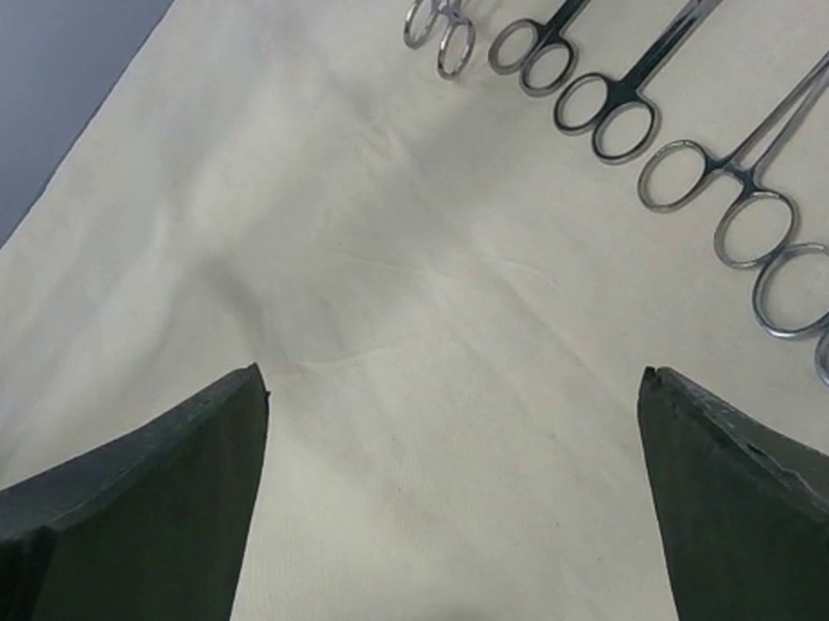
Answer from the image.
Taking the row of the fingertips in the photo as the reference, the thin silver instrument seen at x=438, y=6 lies above it.
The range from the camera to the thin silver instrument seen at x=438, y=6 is 15.5 in.
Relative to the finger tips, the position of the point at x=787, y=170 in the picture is higher.
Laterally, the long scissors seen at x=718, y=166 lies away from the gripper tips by 3.6 in right.
